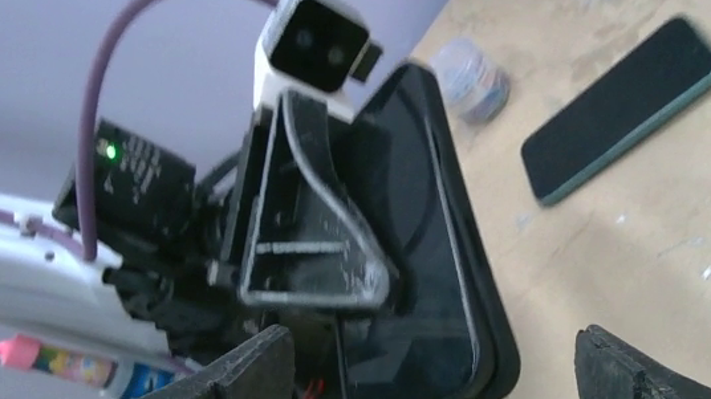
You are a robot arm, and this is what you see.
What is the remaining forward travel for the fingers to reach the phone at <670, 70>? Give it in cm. 25.3 cm
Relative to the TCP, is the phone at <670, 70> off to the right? yes
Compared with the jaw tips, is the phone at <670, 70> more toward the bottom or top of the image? top
